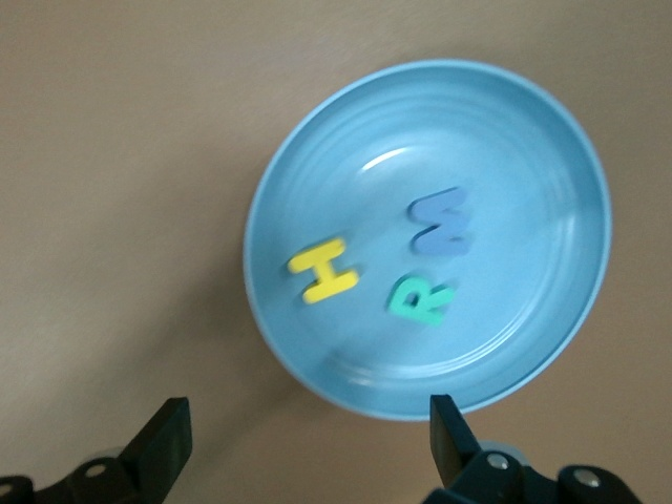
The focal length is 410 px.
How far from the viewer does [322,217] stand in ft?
0.74

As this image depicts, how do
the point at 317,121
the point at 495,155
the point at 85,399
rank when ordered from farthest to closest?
the point at 85,399, the point at 495,155, the point at 317,121

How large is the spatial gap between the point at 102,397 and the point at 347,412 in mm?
153

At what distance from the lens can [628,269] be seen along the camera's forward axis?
25.2 cm

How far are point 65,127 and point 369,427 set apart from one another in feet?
0.82

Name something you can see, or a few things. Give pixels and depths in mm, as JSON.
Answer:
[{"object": "blue plate", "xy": [525, 347], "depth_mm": 243}]

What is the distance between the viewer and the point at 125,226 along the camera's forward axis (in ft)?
0.73

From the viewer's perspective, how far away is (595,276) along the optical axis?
22.5 centimetres

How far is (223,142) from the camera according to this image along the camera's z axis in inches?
8.49

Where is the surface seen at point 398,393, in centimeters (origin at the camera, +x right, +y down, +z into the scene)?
(3.7, 8.5, 24.6)

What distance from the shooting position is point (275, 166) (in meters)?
0.20

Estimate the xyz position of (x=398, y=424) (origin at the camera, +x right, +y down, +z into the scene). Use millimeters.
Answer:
(40, 114, 270)

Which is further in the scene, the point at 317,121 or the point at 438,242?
the point at 438,242

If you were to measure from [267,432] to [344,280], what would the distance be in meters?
0.12

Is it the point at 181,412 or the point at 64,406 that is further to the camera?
the point at 64,406

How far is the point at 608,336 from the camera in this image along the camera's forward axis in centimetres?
26.4

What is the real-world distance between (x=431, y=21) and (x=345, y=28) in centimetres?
4.4

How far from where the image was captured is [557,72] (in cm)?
21.9
